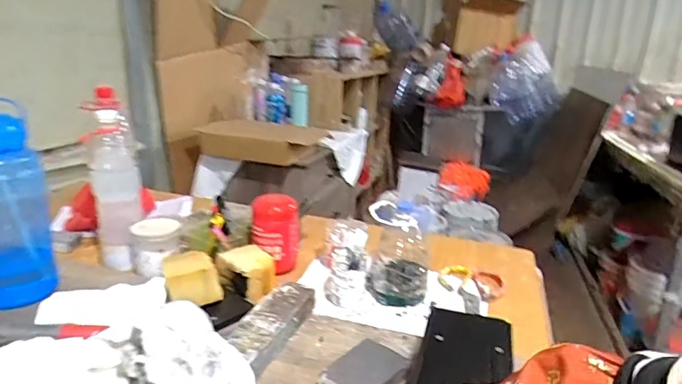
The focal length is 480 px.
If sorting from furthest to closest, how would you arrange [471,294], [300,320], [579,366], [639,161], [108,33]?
[639,161] → [108,33] → [471,294] → [300,320] → [579,366]

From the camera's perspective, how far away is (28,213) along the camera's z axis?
753mm

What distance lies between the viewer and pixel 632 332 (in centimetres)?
233.3

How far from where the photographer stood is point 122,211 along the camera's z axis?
0.912 m

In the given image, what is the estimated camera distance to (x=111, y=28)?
1645mm

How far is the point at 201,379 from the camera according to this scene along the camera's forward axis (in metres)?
0.487

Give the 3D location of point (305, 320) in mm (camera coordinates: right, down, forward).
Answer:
(-53, 195, 727)

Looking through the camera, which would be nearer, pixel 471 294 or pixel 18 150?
pixel 18 150

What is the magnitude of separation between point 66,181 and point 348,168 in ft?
3.761

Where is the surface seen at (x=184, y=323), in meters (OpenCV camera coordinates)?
(-0.185, 0.155, 0.565)

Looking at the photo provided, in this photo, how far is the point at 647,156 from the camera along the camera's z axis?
2.387m

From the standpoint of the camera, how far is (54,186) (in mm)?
1353

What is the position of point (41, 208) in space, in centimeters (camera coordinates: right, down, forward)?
(-48.0, 2.6, 76.8)

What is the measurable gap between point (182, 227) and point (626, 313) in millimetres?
2231

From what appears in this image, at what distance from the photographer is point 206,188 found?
1.880m

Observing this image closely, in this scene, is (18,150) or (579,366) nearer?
(579,366)

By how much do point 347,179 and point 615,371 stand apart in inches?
79.23

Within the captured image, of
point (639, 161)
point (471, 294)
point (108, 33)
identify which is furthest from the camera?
point (639, 161)

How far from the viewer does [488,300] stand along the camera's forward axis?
83.1 cm

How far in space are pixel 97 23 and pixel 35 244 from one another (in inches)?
44.74

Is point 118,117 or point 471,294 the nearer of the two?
point 471,294

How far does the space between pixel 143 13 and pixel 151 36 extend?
0.086m

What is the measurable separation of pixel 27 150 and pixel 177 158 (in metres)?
1.110
